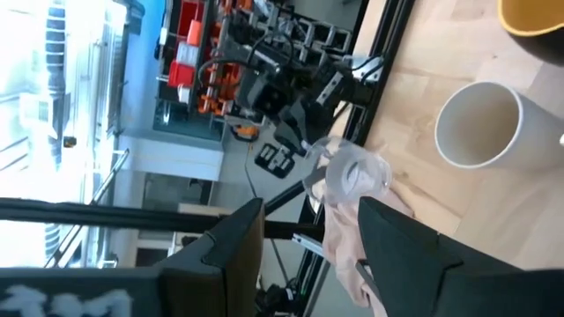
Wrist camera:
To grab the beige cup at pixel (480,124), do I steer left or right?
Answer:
right
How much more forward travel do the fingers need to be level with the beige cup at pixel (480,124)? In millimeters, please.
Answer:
approx. 195 mm
